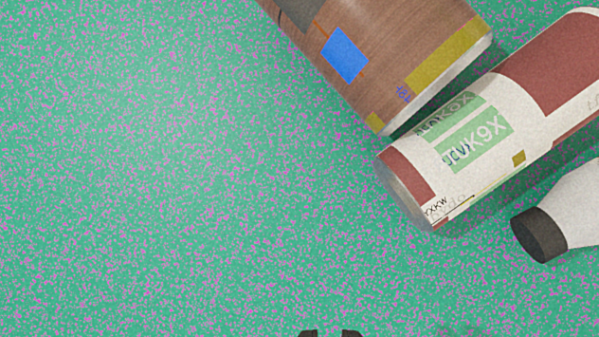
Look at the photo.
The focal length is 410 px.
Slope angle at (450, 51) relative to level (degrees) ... 8 deg
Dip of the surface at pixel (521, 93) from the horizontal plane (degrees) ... 20 deg
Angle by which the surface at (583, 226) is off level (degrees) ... 21 deg
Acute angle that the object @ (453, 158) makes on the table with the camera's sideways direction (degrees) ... 37 deg
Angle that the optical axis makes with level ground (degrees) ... 85 deg
